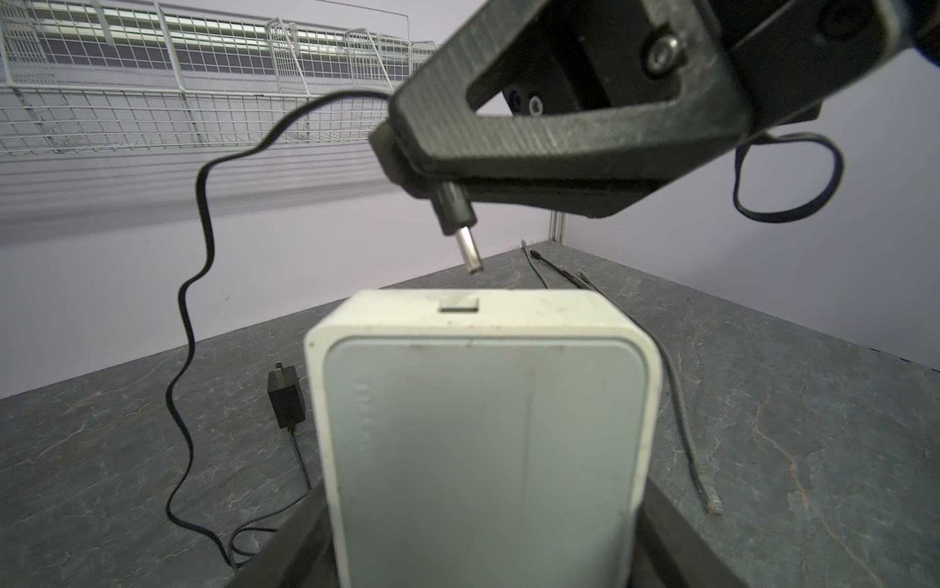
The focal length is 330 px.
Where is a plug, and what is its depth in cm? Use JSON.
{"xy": [285, 393], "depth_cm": 34.9}
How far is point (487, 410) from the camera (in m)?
0.07
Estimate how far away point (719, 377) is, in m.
0.43
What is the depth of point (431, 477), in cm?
7.0
